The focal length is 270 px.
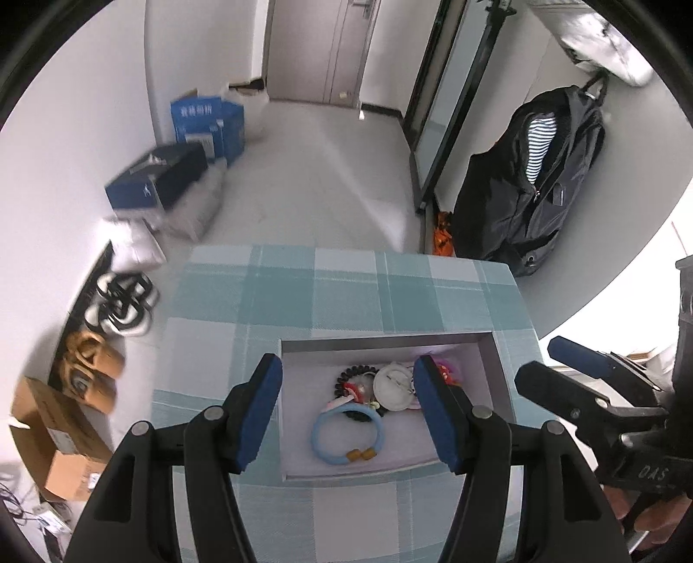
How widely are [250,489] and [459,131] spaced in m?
1.111

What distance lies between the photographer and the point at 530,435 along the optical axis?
6.2cm

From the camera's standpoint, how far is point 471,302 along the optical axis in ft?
1.005

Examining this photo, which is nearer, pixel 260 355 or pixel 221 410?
pixel 221 410

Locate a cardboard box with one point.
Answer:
[52, 446]

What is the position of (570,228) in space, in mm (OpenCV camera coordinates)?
(444, -133, 376)

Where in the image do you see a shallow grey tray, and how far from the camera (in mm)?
[491,368], 208 mm

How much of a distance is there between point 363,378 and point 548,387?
0.160 metres

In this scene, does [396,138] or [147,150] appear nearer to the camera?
[147,150]

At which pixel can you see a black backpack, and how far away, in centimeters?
(537,186), 35.4 centimeters

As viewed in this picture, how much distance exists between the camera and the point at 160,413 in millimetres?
177

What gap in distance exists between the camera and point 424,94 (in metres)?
1.375

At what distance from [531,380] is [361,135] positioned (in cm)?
181.5

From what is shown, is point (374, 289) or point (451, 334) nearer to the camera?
point (451, 334)

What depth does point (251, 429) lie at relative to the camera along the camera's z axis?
73 mm

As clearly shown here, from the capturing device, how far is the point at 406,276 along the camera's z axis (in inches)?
12.21

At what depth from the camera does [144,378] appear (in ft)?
1.784

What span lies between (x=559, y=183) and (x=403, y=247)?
681 millimetres

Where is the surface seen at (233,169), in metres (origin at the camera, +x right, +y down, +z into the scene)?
(-0.548, -0.608, 1.107)

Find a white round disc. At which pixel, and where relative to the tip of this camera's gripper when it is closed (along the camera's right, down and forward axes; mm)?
(393, 386), offset (42, 45, 92)

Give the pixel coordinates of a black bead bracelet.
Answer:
(346, 375)

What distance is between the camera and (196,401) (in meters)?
0.193

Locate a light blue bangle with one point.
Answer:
(346, 438)
